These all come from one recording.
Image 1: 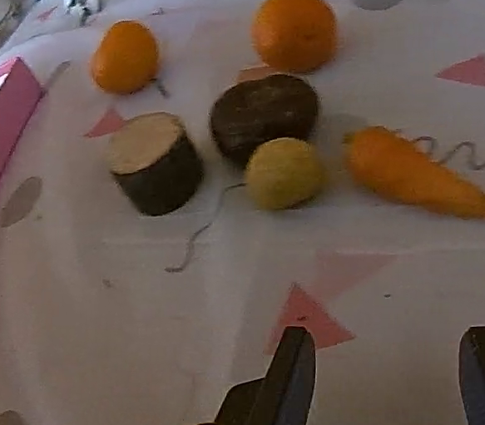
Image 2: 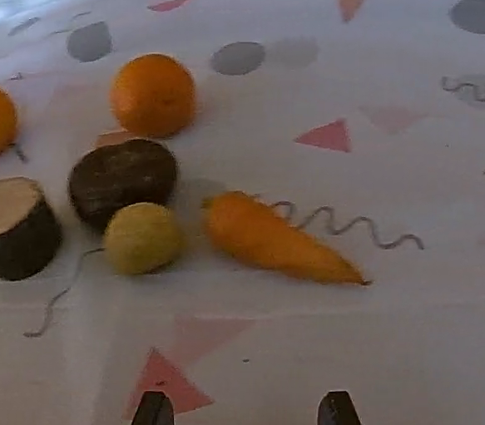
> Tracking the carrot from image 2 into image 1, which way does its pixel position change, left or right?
right
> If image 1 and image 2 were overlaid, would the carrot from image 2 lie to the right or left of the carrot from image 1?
left
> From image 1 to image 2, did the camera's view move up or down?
up
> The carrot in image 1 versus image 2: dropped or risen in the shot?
risen
